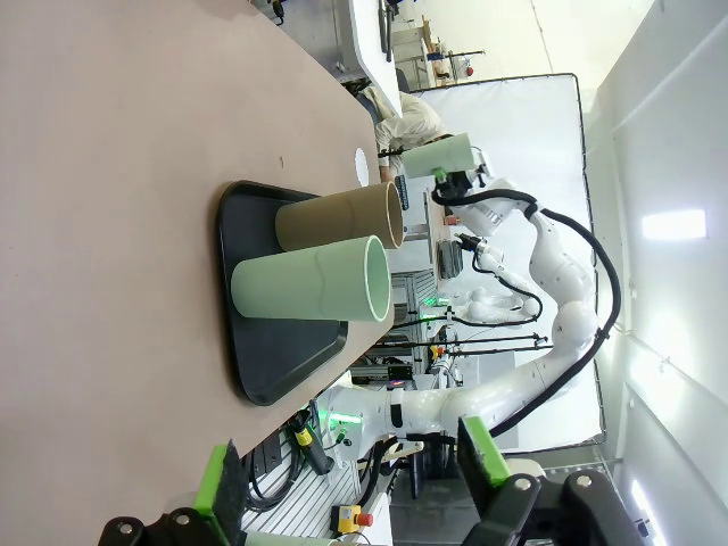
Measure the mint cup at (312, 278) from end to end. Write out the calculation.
Physical span ≈ 17.4 cm
Edges: (231, 278), (389, 278)
Span in the image = 389 - 231 = 158 px
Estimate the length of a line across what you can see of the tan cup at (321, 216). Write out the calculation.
Physical span ≈ 16.8 cm
Edges: (275, 218), (400, 215)
Span in the image = √((400 - 275)² + (218 - 215)²) = 125 px
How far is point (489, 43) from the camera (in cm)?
411.0
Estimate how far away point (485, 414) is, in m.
0.841
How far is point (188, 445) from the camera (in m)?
0.345
